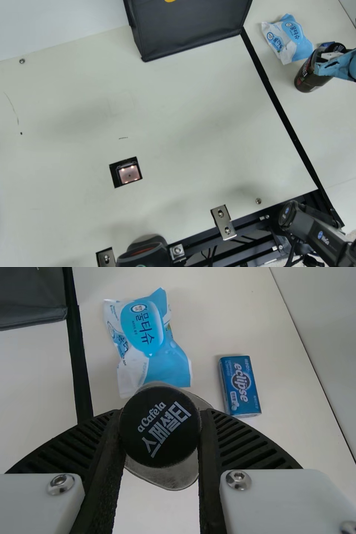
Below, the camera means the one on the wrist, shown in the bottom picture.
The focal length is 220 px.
The estimated depth of the small blue box located at column 239, row 386 from the camera is 26.9 centimeters.
The nearer to the camera, of point column 45, row 331 and point column 260, row 457, is point column 260, row 457.
Out of point column 131, row 332 and point column 307, row 457, closest to the camera is point column 131, row 332.
